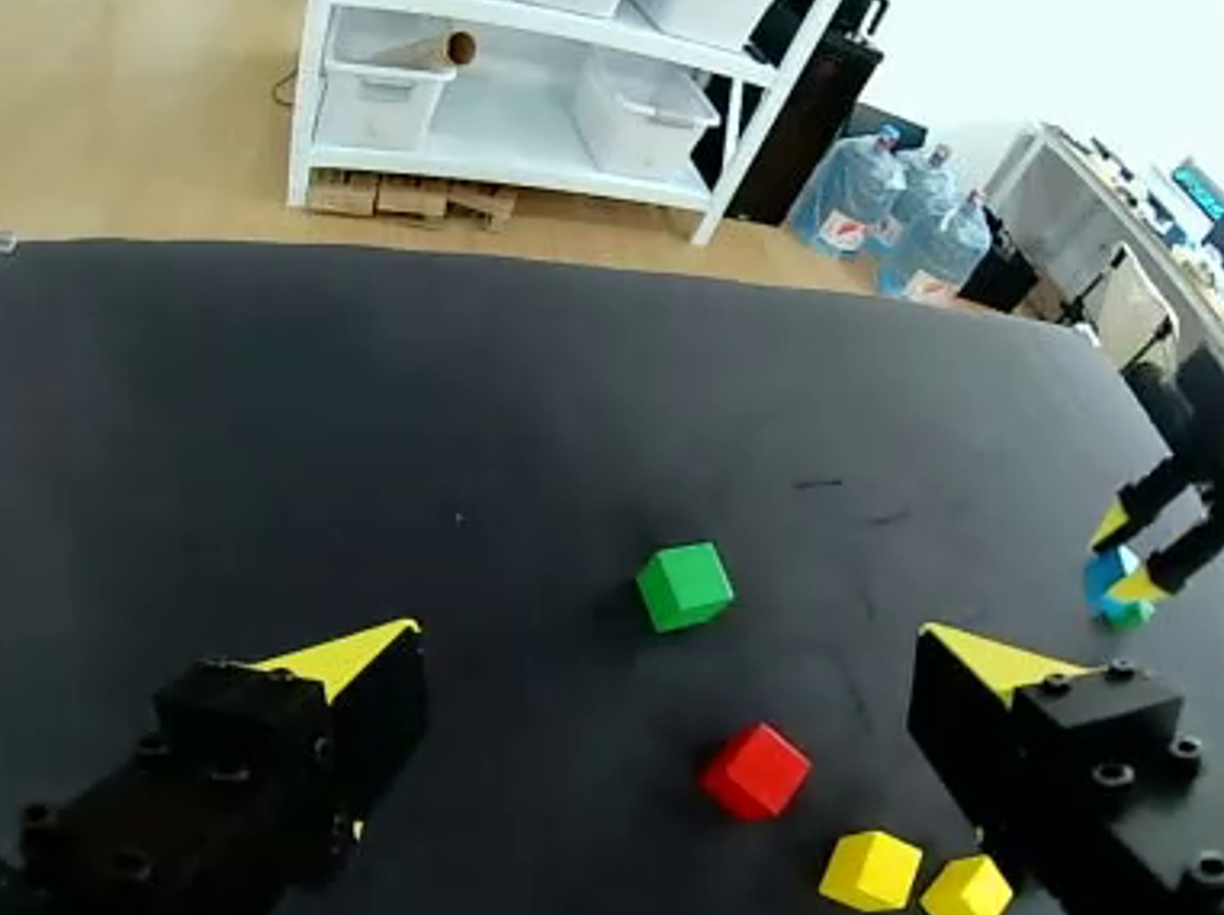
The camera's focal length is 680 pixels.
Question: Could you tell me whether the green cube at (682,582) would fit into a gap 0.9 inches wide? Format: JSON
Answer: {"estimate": false}

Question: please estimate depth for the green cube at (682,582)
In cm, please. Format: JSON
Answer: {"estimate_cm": 29.4}

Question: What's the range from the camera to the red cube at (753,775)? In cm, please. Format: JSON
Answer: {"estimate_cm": 24.2}

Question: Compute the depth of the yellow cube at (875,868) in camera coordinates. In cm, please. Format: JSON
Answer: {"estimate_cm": 22.6}

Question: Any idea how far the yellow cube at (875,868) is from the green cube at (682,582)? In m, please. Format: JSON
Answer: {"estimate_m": 0.160}

